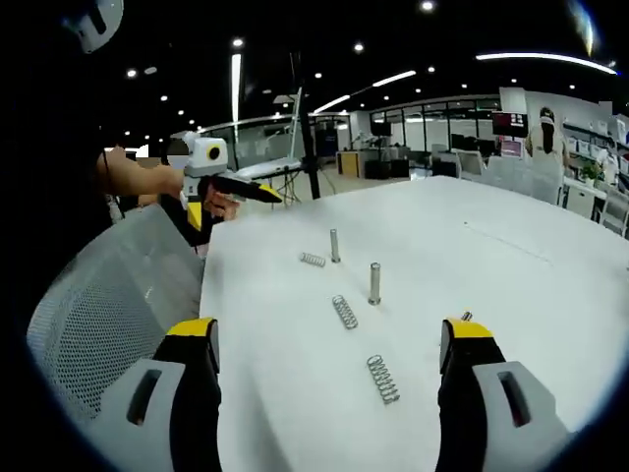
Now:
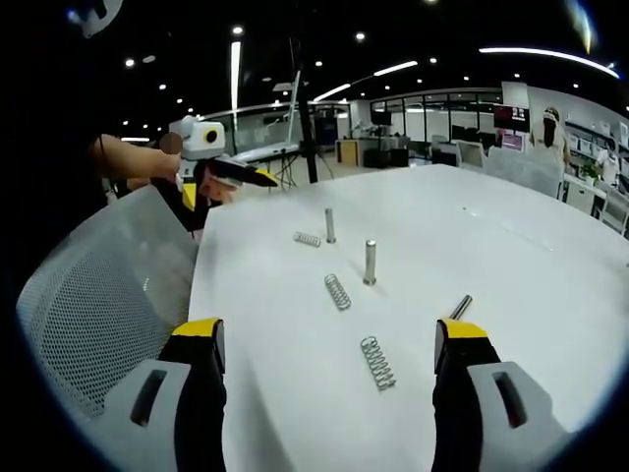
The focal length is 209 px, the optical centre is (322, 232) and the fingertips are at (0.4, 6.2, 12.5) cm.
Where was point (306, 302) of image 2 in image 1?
[314, 322]
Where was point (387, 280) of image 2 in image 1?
[391, 299]
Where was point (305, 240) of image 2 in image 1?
[310, 260]
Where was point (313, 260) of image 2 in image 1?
[318, 279]
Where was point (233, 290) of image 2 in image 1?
[241, 311]
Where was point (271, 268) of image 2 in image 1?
[279, 289]
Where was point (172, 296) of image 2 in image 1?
[178, 313]
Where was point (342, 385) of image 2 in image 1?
[350, 400]
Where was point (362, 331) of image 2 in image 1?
[368, 350]
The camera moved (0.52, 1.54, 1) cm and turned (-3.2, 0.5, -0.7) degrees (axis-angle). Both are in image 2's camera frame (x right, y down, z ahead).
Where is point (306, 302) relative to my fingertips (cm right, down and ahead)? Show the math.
Same point in image 1: (314, 322)
Lens distortion: small
Without the rotation = (314, 322) rotated by (3.2, -0.5, 0.7) degrees = (311, 308)
Parallax in y = 308 - 302 = 6 px, too small to triangulate
Estimated depth ≈ 23.6 cm
Right of the camera ≈ -2.0 cm
Down from the camera ≈ 8.3 cm
From the fingertips = (right, down, depth) - fingertips = (-2.0, 8.3, 23.6) - (0.4, 6.2, 12.5) = (-2.4, 2.1, 11.1) cm
Between the fingers? no
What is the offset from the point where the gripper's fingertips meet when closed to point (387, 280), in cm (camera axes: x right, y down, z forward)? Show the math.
Same point in image 1: (391, 299)
Lens distortion: small
Without the rotation = (391, 299) rotated by (3.2, -0.5, 0.7) degrees = (387, 287)
Parallax in y = 287 - 280 = 7 px, too small to triangulate
Estimated depth ≈ 25.5 cm
Right of the camera ≈ 8.4 cm
Down from the camera ≈ 6.2 cm
From the fingertips = (right, down, depth) - fingertips = (8.4, 6.2, 25.5) - (0.4, 6.2, 12.5) = (8.0, 0.0, 13.0) cm
Between the fingers? no
